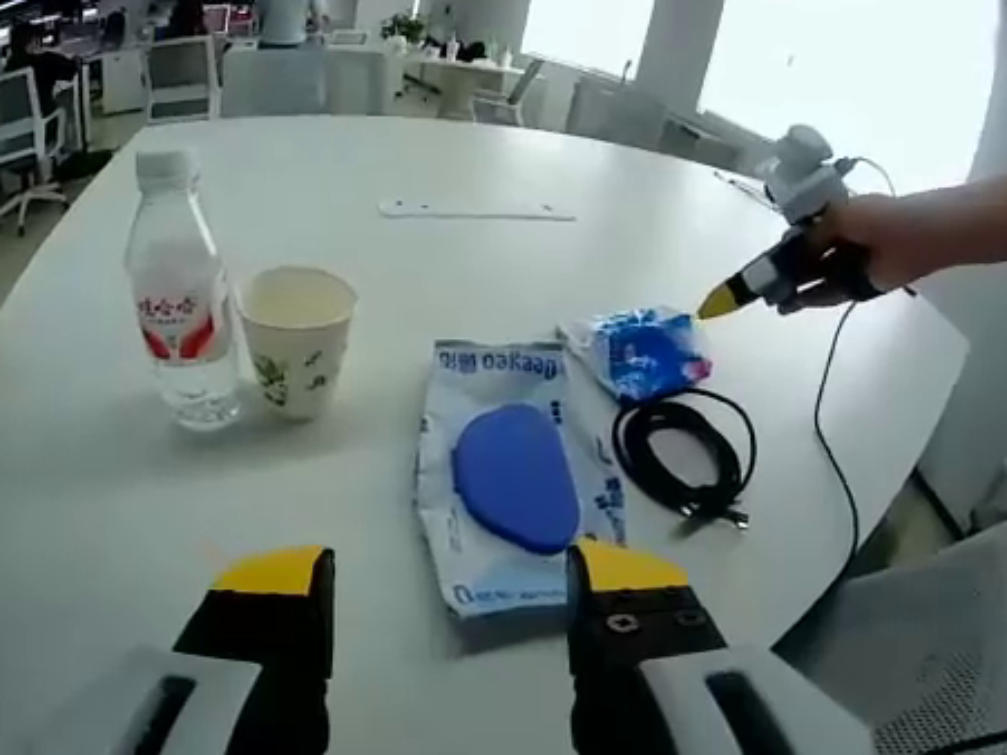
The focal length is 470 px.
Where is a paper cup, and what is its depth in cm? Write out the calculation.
Location: (295, 309)
Endpoints: (273, 407), (304, 268)
Span in the image = √((304 − 273)² + (407 − 268)²) = 142 px
Real span ≈ 9.0 cm
Depth = focal length × real span / span in the image = 470 × 9.0 / 142 = 29.8 cm
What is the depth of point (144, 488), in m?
0.226
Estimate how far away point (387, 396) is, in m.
0.325
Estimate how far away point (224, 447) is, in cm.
26.4
